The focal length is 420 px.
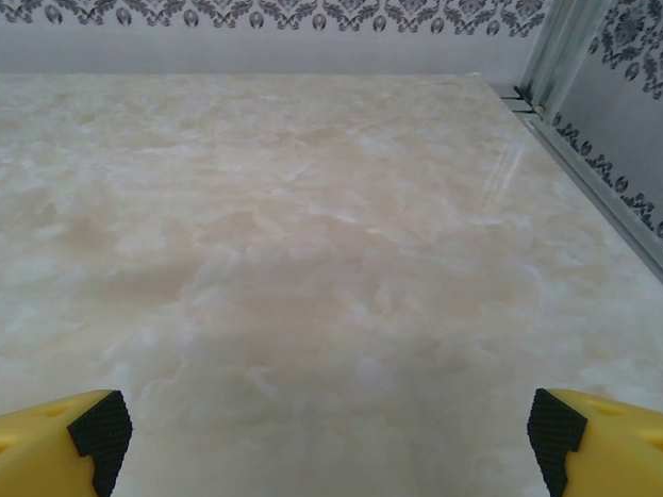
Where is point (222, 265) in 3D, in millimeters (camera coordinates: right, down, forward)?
(-61, 10, 236)

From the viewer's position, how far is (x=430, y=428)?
181 millimetres

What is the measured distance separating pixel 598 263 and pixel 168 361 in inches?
10.11

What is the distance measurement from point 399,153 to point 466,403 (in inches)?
7.96

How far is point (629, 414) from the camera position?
76mm

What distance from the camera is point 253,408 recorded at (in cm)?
18.1

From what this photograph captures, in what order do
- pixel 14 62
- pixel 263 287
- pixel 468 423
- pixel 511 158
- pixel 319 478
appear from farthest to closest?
1. pixel 14 62
2. pixel 511 158
3. pixel 263 287
4. pixel 468 423
5. pixel 319 478

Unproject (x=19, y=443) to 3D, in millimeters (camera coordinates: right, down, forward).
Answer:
(-51, 32, 67)

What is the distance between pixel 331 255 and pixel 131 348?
11.6 centimetres

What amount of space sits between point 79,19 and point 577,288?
45.2cm

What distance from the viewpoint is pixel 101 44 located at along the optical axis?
38.6 centimetres

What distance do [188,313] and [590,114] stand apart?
0.43 metres

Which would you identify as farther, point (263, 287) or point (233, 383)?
point (263, 287)

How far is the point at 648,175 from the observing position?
35.5 centimetres

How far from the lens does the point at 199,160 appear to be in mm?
304

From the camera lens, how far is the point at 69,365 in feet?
0.61

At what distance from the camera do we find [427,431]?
18.0cm

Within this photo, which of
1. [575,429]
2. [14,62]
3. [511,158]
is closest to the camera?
[575,429]

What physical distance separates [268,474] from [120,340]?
9.6cm

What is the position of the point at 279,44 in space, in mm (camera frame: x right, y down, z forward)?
(-51, -200, 410)

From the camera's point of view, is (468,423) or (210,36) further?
(210,36)

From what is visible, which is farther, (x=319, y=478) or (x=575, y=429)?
(x=319, y=478)

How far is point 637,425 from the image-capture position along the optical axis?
0.07 m
